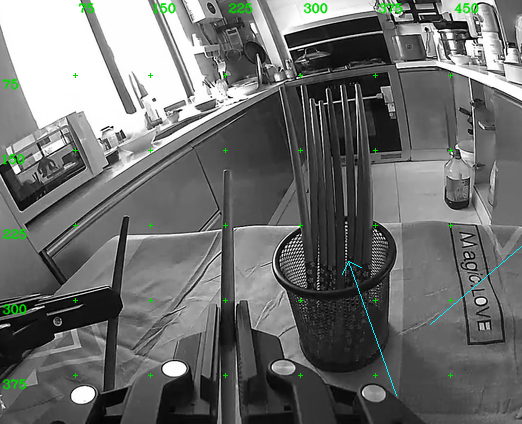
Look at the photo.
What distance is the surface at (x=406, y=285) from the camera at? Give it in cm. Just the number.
26.5
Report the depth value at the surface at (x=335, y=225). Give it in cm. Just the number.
22.6
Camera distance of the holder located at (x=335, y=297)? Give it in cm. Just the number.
16.5
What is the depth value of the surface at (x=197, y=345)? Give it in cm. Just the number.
8.6
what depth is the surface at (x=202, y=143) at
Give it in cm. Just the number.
121.3
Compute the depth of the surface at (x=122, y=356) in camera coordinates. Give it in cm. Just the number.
27.5
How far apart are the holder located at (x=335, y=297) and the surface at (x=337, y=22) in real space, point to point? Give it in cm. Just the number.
271.8
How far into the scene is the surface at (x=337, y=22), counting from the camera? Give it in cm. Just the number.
214.3
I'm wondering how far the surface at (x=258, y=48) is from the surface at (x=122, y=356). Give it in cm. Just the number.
289.2
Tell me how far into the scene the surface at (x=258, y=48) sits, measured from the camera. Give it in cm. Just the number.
255.5
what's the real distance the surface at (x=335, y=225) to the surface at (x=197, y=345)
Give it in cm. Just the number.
16.4
